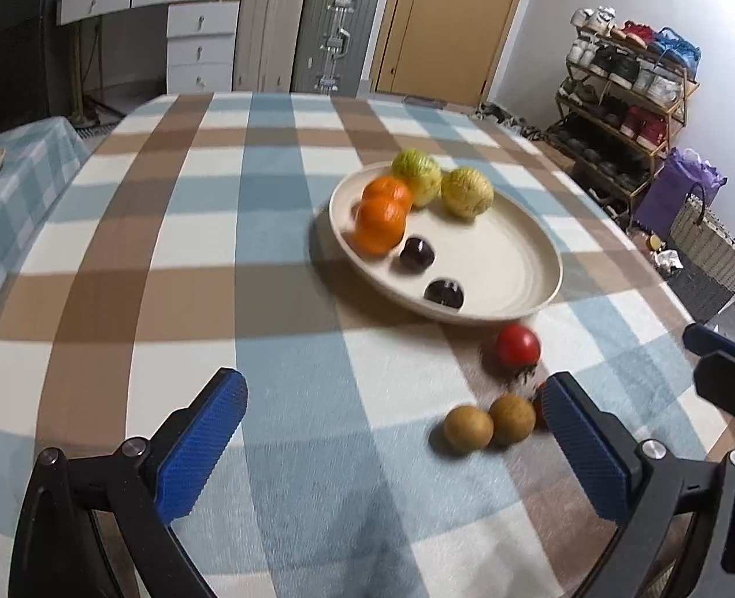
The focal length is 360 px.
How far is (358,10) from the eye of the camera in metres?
1.50

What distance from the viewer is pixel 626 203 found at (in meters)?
1.44

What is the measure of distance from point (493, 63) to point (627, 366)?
3.27 meters

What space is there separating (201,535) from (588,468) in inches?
7.09

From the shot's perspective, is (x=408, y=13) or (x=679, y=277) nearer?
(x=679, y=277)

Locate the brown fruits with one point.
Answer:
(486,426)

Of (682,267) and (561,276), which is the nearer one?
(561,276)

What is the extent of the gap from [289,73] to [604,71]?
5.772 feet

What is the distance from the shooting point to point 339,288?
0.28 m

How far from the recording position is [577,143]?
163.8 cm

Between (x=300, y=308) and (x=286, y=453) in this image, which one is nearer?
(x=286, y=453)

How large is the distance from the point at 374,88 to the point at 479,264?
9.372 feet

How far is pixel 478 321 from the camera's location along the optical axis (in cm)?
24.6

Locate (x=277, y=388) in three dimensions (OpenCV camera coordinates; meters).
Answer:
(-0.056, 0.056, 0.213)

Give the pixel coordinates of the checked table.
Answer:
(173, 254)

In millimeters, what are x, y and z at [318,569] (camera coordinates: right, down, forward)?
(-28, 140, 143)

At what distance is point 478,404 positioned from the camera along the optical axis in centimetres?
22.8

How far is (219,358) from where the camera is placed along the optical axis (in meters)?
0.22

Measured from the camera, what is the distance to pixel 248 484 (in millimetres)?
169
